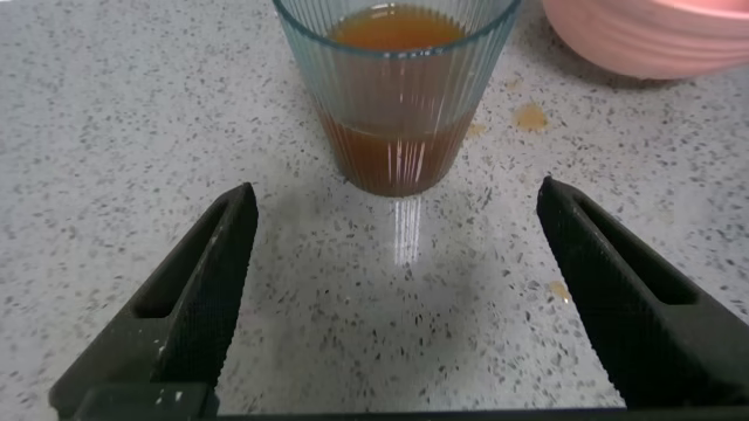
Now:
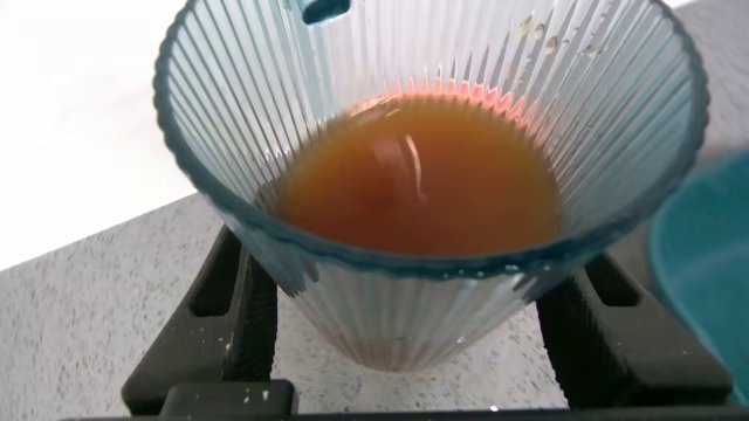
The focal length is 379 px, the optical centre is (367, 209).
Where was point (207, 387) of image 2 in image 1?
on the gripper
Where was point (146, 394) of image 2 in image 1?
on the gripper
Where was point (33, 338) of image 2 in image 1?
[50, 81]
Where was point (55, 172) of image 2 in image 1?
out of view
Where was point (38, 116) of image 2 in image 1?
out of view
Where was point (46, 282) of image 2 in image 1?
[69, 24]
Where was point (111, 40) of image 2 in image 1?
out of view
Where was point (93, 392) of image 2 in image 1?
[128, 149]
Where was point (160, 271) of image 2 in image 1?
[225, 36]
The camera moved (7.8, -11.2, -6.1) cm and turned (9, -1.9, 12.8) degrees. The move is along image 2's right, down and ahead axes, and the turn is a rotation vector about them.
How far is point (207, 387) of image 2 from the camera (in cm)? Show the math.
In image 1: it moves with the camera, so can't triangulate
Depth by eye ~ 6.1 cm
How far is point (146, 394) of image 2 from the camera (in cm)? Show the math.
In image 1: it moves with the camera, so can't triangulate
Depth by eye ~ 6.5 cm
